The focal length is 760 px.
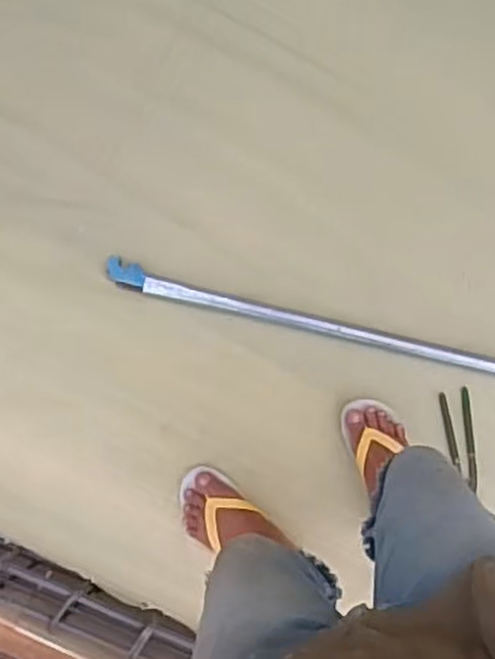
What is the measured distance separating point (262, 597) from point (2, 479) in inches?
32.27

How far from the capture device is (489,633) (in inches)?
17.42

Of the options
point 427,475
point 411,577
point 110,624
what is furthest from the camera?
point 110,624

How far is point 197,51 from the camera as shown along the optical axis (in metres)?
1.46

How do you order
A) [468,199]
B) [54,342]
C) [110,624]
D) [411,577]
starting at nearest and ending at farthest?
[411,577] → [110,624] → [54,342] → [468,199]

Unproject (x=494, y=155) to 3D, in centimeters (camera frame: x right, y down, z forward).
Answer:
(49.5, -34.6, 152.5)

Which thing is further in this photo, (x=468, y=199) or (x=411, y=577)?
(x=468, y=199)

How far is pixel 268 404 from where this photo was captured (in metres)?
1.30

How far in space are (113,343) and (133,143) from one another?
364 mm

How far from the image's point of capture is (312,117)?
1.52 m

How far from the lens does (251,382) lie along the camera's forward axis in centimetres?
131.1

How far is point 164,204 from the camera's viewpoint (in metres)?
1.47

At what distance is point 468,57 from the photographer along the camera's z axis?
1.49m

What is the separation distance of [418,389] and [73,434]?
0.63m

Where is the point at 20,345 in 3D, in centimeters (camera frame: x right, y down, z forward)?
(-40.2, 3.3, 140.9)

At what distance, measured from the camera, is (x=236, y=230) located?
59.67 inches

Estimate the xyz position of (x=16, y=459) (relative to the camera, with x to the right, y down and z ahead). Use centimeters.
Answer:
(-41.6, 23.9, 140.3)

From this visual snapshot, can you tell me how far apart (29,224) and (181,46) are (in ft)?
1.38

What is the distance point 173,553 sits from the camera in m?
1.33

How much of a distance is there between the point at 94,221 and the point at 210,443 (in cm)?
44.5

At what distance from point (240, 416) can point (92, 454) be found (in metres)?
0.28

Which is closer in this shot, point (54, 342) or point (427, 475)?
point (427, 475)

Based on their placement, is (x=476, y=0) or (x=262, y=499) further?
(x=476, y=0)
